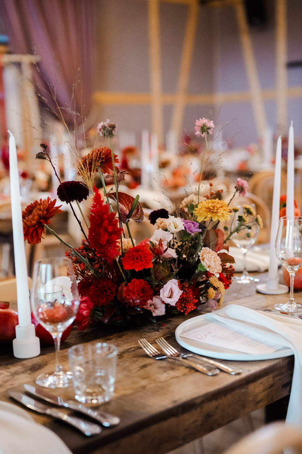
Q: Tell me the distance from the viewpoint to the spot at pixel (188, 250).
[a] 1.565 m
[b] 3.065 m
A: a
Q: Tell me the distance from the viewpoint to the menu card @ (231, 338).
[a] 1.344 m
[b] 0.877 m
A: a
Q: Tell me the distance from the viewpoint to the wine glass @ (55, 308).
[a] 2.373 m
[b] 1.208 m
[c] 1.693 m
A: b
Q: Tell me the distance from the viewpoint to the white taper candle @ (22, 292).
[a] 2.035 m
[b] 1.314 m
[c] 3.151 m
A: b
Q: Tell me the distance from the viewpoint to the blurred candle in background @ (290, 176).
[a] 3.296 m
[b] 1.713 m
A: b
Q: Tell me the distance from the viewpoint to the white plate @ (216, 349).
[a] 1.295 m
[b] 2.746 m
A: a
